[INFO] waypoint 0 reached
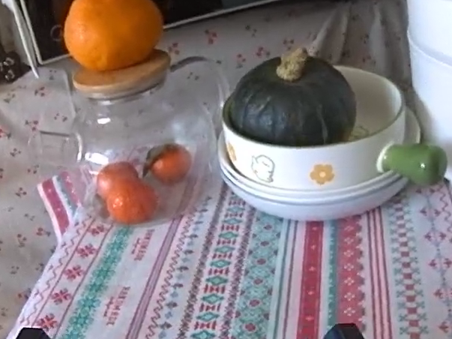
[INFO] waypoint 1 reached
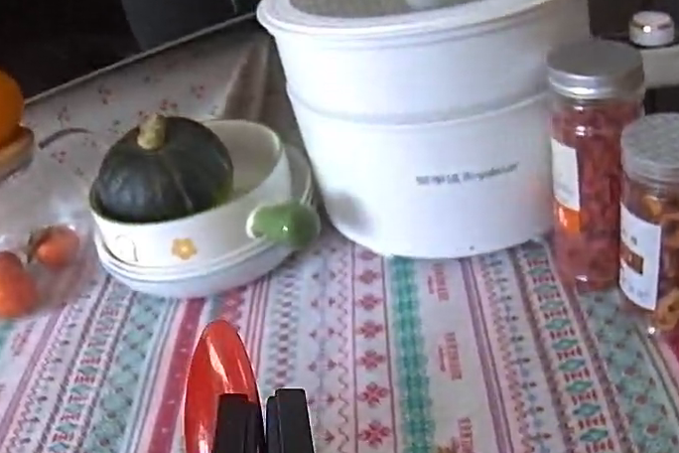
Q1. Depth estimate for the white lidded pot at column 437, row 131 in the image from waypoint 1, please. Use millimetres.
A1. 437 millimeters.

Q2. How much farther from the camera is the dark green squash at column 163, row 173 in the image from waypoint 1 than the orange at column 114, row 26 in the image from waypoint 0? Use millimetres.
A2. 90 millimeters.

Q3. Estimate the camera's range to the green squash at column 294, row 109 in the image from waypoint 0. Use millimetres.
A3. 410 millimeters.

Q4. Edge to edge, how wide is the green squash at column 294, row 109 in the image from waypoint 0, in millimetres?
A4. 103 millimeters.

